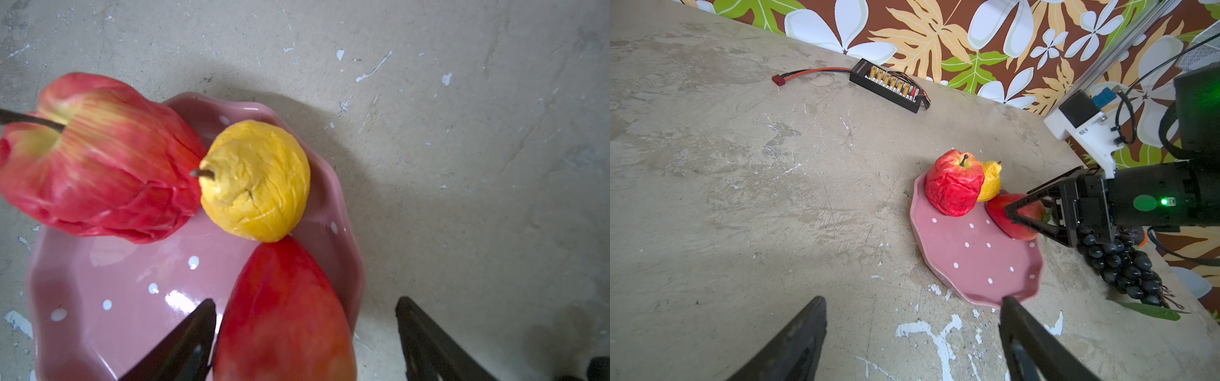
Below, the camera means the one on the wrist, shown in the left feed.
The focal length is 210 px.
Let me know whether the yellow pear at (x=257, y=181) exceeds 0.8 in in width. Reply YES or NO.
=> YES
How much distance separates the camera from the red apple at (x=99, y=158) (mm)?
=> 73 mm
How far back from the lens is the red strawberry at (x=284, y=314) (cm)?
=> 8.0 cm
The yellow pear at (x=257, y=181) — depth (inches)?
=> 3.2 in
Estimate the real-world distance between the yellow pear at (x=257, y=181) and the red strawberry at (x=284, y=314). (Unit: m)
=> 0.048 m
